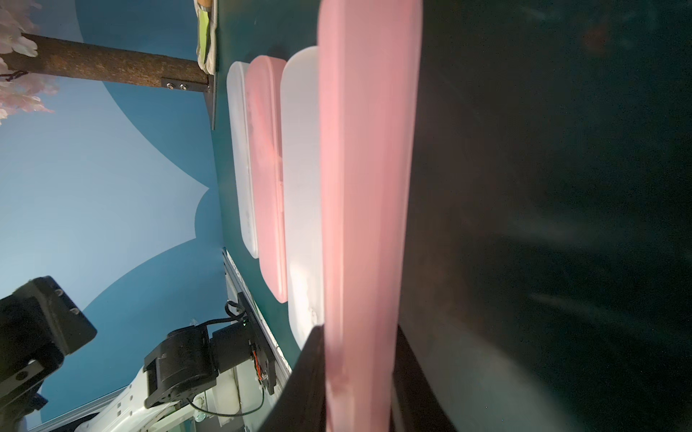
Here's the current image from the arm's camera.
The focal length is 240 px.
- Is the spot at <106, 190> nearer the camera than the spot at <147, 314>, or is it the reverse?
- the spot at <106, 190>
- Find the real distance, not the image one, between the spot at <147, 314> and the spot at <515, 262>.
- approx. 82.0 cm
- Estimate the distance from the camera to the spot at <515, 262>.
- approx. 8.1 cm
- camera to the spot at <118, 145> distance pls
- approx. 52.2 cm
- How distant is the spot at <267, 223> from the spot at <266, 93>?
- approx. 11.3 cm
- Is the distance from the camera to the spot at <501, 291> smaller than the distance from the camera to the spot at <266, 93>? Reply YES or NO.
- YES
